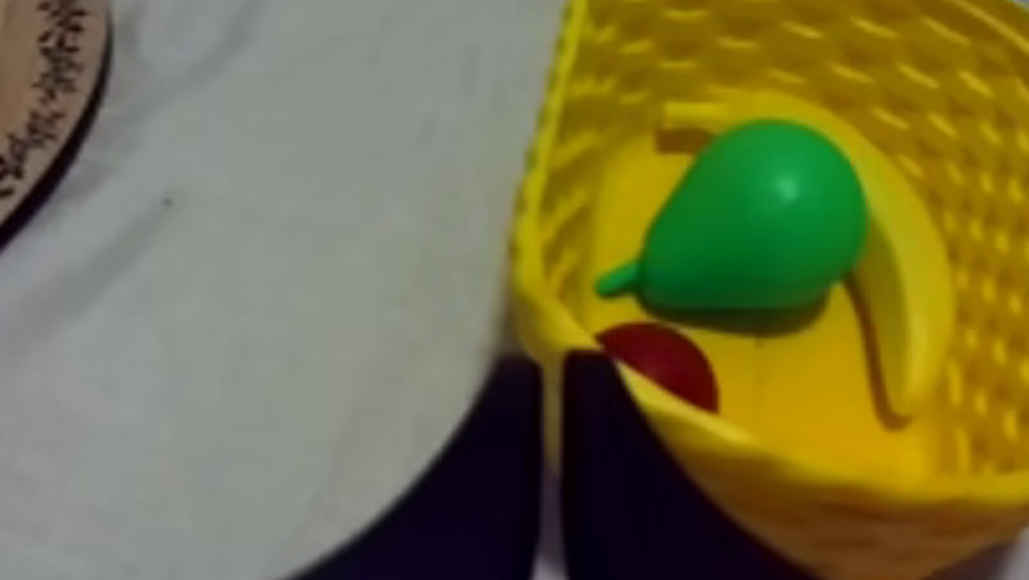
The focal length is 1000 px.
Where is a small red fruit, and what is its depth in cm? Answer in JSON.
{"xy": [675, 353], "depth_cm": 28.3}
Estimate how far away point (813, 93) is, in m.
0.39
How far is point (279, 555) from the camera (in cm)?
25.5
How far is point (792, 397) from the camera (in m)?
0.32
